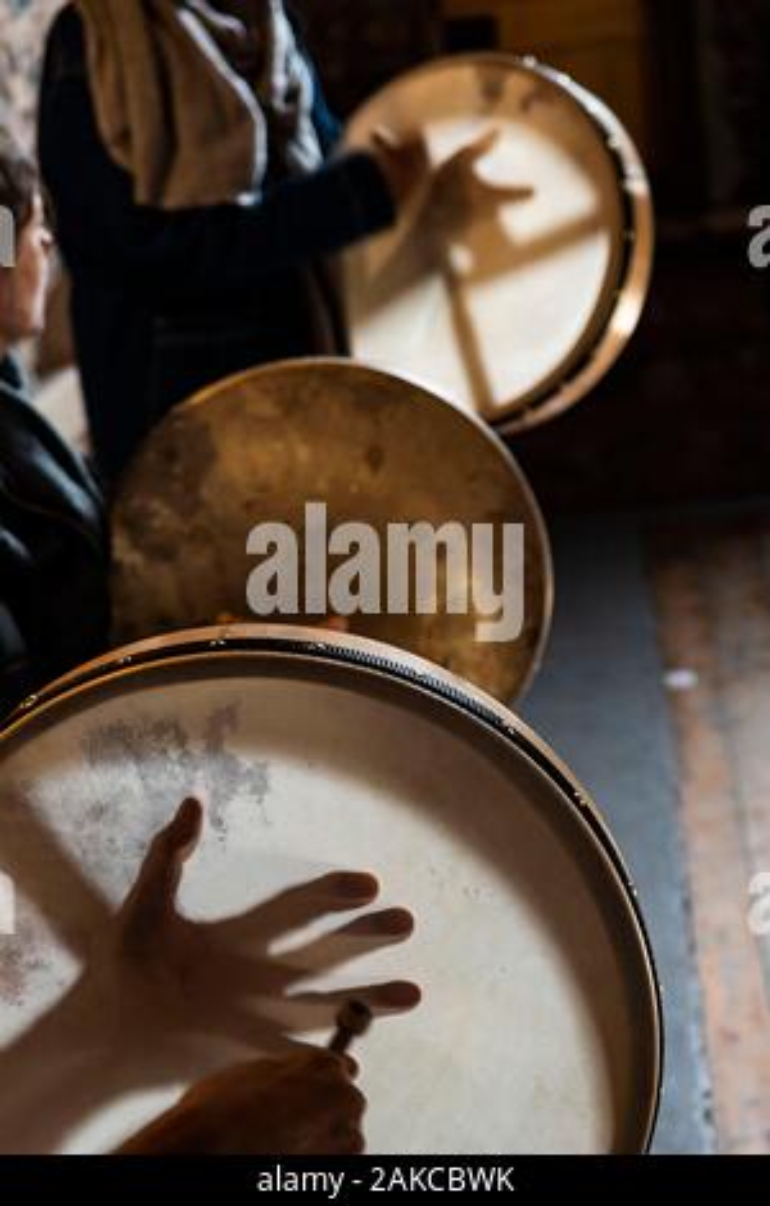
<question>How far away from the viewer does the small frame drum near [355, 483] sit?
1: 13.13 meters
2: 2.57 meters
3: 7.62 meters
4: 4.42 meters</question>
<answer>2</answer>
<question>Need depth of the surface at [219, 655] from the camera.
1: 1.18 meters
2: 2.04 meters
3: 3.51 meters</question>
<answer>2</answer>
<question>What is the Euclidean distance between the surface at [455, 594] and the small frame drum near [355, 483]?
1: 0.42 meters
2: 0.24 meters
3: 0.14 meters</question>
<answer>3</answer>
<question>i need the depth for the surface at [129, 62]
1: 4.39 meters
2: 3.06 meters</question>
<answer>2</answer>
